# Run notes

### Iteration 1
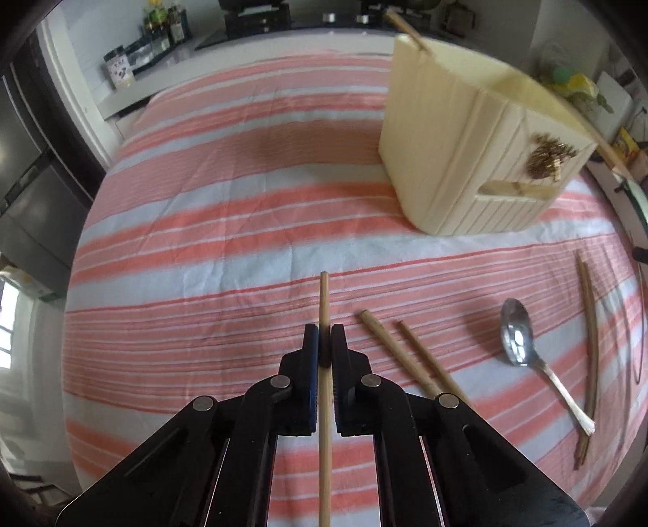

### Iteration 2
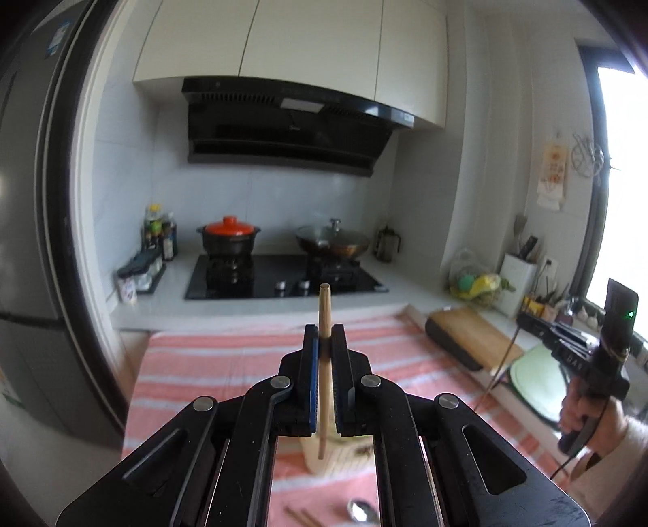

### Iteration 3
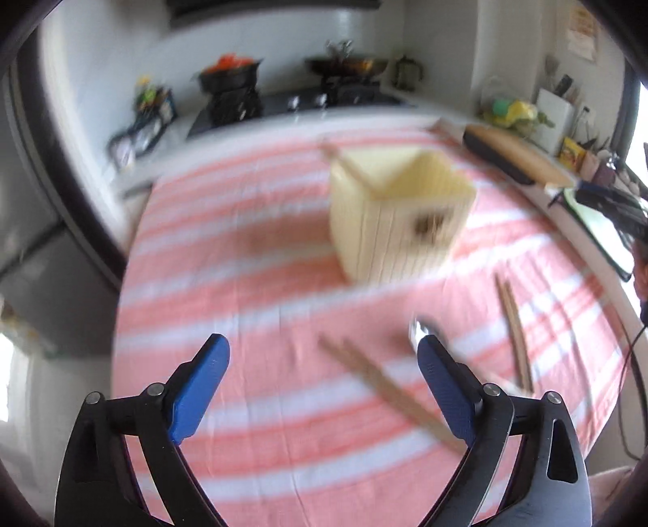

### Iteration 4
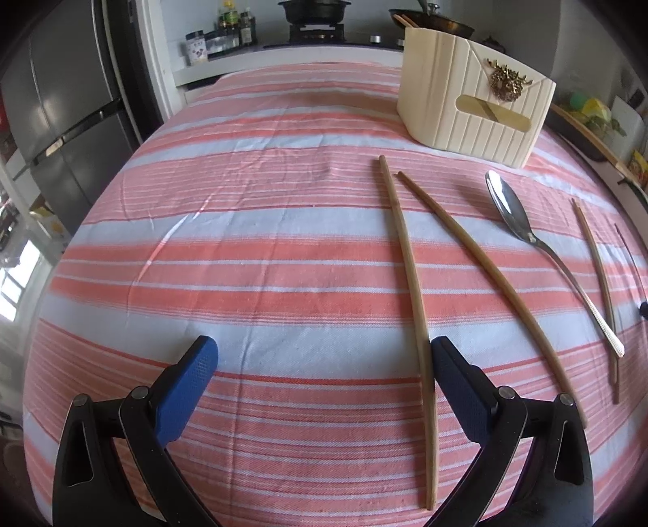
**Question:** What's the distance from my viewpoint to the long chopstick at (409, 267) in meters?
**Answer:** The picture puts the long chopstick at (409, 267) at a depth of 0.13 m.

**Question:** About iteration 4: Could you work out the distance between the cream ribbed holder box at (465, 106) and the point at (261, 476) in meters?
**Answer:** The 3D distance between the cream ribbed holder box at (465, 106) and the point at (261, 476) comes to 0.30 m.

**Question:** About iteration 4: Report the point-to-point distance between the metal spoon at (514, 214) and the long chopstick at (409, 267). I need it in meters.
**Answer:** The 3D distance between the metal spoon at (514, 214) and the long chopstick at (409, 267) comes to 0.11 m.

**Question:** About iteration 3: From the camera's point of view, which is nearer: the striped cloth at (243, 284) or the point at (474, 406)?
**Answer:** Measured from the camera, the closer of the striped cloth at (243, 284) and the point at (474, 406) is the point at (474, 406).

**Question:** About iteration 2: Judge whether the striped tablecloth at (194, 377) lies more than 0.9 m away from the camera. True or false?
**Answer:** False

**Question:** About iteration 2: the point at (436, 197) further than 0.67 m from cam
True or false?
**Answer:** True

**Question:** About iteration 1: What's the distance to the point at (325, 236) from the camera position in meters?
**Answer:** The picture puts the point at (325, 236) at a depth of 0.18 m.

